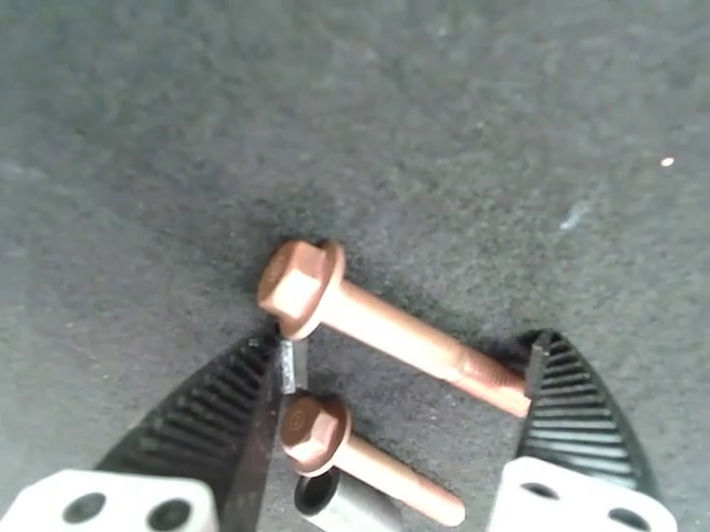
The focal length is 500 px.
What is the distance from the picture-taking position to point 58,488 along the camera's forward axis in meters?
0.072

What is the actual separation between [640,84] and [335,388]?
0.104 metres

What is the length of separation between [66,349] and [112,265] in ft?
0.128

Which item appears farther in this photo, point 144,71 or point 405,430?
point 405,430

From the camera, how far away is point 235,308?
0.133 m

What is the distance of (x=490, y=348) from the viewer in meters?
0.129

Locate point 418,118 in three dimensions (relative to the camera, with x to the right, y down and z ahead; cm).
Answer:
(1.4, -2.8, 10.0)

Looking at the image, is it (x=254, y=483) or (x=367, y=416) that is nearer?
(x=254, y=483)

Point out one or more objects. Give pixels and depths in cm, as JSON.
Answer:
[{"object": "spare sleeve", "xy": [333, 504], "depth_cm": 15.3}, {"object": "copper bolt", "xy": [376, 323], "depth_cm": 11.4}]

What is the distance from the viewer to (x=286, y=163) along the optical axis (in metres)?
0.109

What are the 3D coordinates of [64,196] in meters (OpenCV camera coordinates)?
(-0.067, -0.015, 0.121)

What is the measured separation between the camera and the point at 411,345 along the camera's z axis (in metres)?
0.117

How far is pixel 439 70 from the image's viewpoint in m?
0.095

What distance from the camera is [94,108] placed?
4.25 inches

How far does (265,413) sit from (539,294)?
68 mm

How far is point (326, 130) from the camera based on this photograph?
0.342 feet

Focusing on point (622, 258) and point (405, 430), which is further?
point (405, 430)

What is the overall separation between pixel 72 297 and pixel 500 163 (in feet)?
0.380
